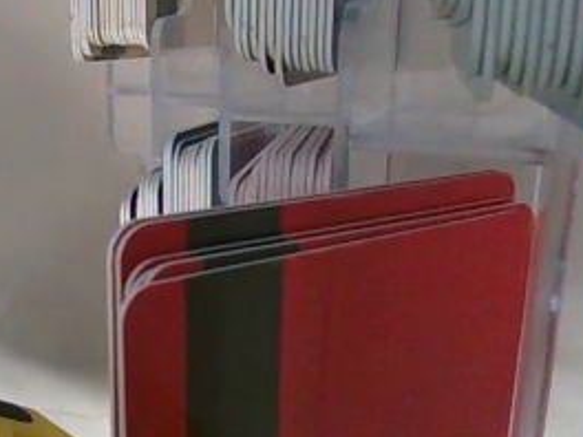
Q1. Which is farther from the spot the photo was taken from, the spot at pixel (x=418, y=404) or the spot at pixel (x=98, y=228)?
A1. spot at pixel (x=98, y=228)

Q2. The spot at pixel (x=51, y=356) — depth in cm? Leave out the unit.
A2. 24

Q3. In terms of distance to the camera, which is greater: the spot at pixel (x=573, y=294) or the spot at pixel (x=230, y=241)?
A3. spot at pixel (x=573, y=294)

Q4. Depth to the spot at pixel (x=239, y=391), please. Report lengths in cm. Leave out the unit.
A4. 9

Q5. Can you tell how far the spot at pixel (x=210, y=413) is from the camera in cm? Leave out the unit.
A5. 9

